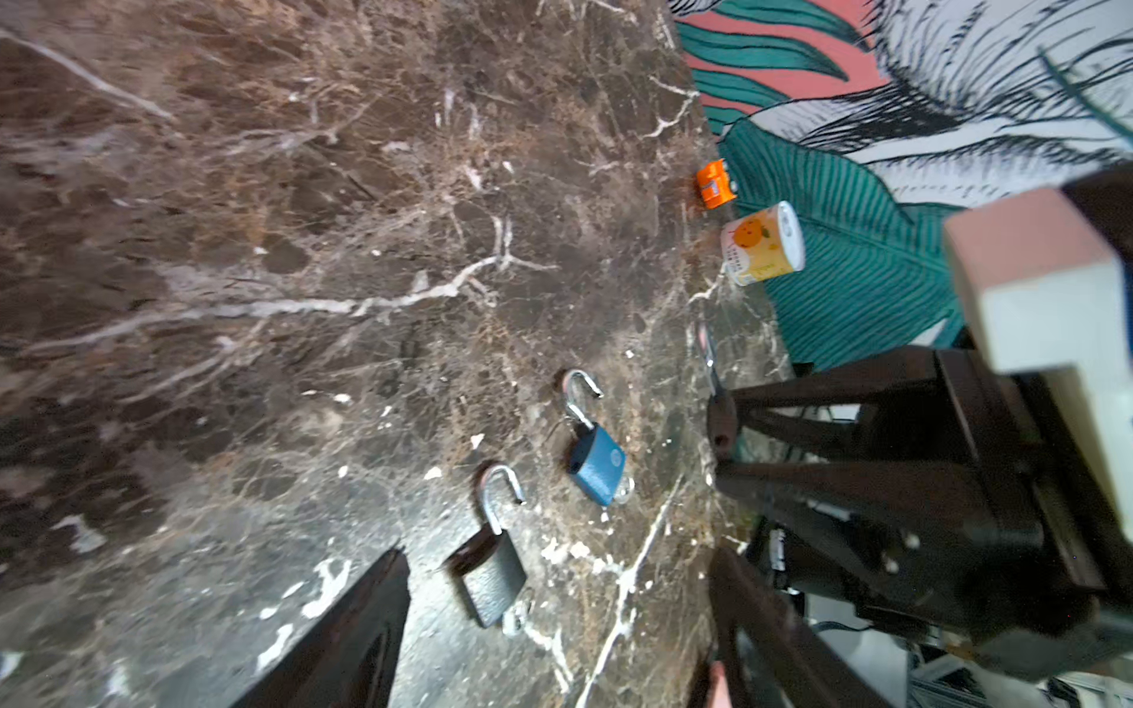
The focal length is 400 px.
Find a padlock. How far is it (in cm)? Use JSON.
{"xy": [490, 571], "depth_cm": 19.4}
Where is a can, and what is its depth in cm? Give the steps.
Location: (761, 239)
Edge pixels: (723, 253), (801, 233)
Apparent size = √((801 - 723)² + (253 - 233)²) = 81 px
Physical size ≈ 9.0 cm
Depth = focal length × physical size / apparent size = 400 × 9.0 / 81 = 44.4 cm
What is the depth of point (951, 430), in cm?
13.6
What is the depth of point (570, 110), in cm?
31.5
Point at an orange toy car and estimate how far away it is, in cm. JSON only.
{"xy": [717, 187], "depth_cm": 43.1}
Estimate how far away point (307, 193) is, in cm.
17.8
